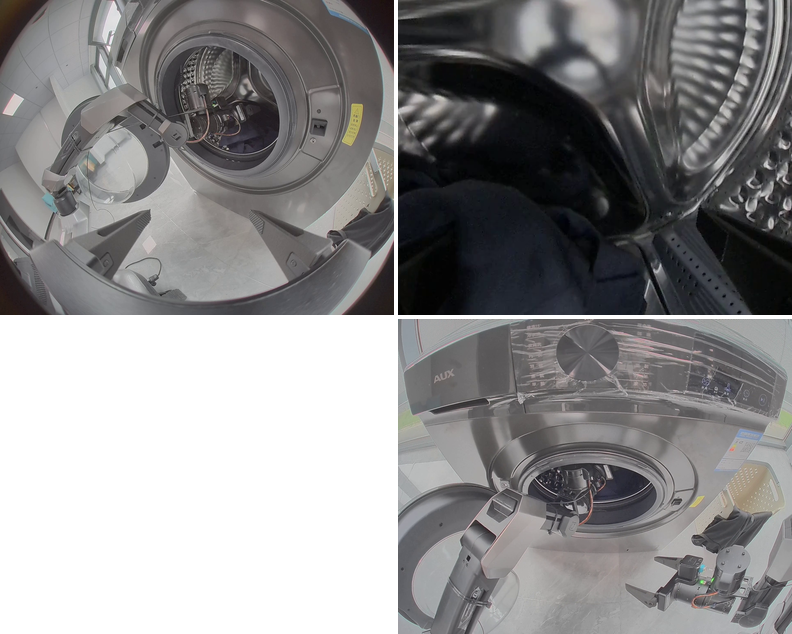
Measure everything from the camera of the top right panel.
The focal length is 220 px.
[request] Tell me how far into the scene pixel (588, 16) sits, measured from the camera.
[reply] Estimated at 12.2 centimetres.
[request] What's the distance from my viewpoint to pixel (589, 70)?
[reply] It's roughly 14.7 centimetres from the lens.
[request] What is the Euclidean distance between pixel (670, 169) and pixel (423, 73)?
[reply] Estimated: 23.8 centimetres.
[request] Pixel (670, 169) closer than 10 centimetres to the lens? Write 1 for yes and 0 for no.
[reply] 0
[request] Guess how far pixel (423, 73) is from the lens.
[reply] Its depth is about 13.5 centimetres.
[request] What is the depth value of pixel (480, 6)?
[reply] Roughly 10.8 centimetres.
